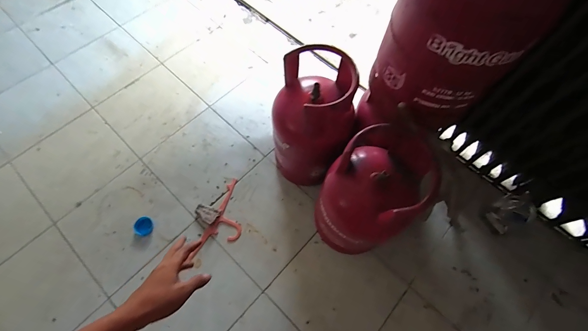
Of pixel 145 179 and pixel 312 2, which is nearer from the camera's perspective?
pixel 145 179

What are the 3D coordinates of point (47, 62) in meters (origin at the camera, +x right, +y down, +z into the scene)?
(-1.341, -0.563, 1.613)

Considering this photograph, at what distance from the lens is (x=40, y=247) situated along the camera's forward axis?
1.223m

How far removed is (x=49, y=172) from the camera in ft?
4.422

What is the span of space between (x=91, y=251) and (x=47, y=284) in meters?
0.178

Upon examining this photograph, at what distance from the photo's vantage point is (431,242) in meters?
1.203

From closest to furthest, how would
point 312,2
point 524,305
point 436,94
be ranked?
point 436,94 → point 524,305 → point 312,2

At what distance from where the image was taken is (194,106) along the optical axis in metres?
1.497

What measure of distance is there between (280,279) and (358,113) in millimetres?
713

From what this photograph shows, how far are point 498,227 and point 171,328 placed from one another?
133.6 centimetres

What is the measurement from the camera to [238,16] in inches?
70.03

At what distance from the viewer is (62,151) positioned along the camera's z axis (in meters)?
1.395

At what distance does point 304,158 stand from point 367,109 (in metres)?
0.337

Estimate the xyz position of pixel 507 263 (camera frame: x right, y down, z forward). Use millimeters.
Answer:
(895, 408, 1201)

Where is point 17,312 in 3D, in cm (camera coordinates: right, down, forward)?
(-101.9, 54.2, 113.2)

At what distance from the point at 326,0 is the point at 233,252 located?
66.64 inches

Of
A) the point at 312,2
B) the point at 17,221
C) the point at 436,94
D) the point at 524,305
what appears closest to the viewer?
the point at 436,94

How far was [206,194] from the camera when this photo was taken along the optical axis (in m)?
1.299

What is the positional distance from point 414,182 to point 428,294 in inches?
20.59

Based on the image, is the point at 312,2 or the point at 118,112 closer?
the point at 118,112

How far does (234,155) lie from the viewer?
1.388 meters

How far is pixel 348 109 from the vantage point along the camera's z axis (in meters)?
0.959

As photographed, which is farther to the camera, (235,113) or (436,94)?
(235,113)
